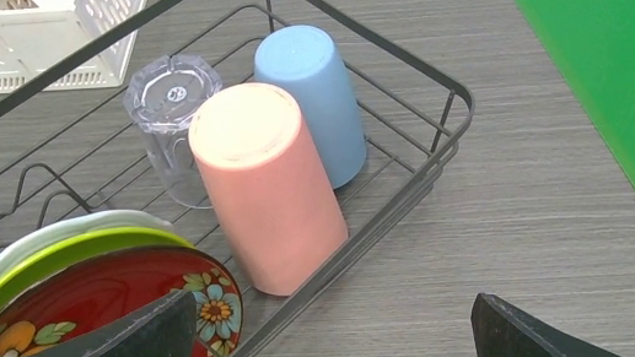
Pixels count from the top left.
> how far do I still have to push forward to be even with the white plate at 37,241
7 cm.
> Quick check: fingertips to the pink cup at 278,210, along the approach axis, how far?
10 cm.
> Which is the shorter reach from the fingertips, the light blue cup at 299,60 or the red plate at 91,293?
The red plate.
